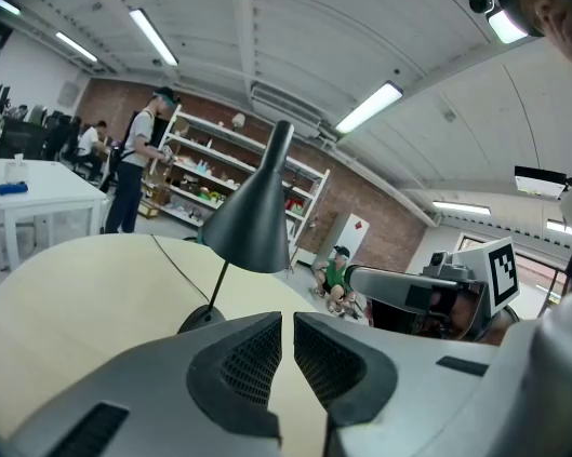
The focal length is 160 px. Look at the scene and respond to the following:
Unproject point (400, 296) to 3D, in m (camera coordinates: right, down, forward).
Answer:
(0.105, 0.061, 0.123)

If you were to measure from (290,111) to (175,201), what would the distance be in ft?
8.788

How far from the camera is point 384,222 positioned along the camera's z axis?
378.3 cm

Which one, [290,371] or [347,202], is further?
[347,202]

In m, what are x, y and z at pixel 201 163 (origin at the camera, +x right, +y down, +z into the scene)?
(-1.440, -1.123, 2.517)

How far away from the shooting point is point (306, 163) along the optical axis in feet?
10.825

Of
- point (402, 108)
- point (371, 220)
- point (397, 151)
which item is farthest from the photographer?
point (371, 220)

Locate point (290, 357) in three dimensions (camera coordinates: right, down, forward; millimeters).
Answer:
(12, 348, 368)

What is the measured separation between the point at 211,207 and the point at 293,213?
1.596 m

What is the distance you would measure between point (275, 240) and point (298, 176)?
10.706ft

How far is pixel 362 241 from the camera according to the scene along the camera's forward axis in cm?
380.1

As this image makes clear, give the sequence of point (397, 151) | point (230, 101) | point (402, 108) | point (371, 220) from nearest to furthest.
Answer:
1. point (402, 108)
2. point (397, 151)
3. point (230, 101)
4. point (371, 220)

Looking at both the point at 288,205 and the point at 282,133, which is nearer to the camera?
the point at 282,133

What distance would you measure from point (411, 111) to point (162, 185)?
12.197ft

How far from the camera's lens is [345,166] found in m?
3.419

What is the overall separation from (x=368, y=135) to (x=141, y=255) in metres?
3.264

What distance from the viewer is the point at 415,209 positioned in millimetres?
3384

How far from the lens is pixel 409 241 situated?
3.989 meters

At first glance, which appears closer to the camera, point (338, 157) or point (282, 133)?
point (282, 133)

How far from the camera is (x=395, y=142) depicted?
2.194 metres

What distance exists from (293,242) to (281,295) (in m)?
2.299

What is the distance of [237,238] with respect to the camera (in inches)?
8.03

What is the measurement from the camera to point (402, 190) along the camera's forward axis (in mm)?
3447
